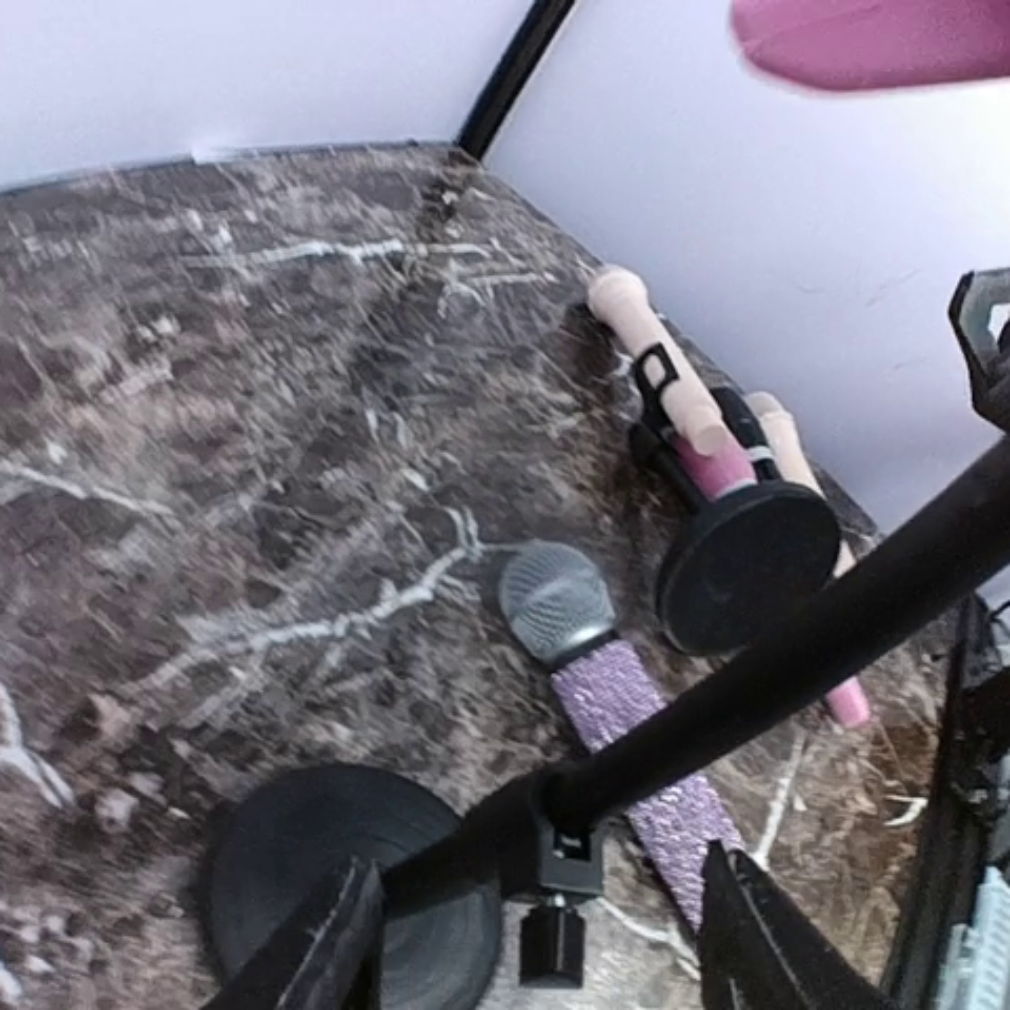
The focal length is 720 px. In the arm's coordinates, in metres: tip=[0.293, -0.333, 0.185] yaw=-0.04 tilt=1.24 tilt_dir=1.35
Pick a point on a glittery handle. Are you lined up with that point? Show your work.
Glittery handle: pixel (607, 693)
Spot straight below the gripper: (304, 983)
Error right in the image ≈ 0.105 m
Error up in the image ≈ 0.128 m
Image right, in the arm's axes = (cos(yaw), sin(yaw)) = (cos(-0.04), sin(-0.04)) = (0.999, -0.040)
Image up, in the arm's axes = (-sin(yaw), cos(yaw)) = (0.040, 0.999)
Move = error right × image right + error up × image up = 0.105 × (0.999, -0.040) + 0.128 × (0.040, 0.999) = (0.110, 0.124) m
Goal = tip + move = (0.293, -0.333) + (0.110, 0.124) = (0.403, -0.209) m
Length of the move = √(0.110² + 0.124²) = 0.166 m
Lined up (within 0.02 m)? 0.166 ≥ 0.02, so no
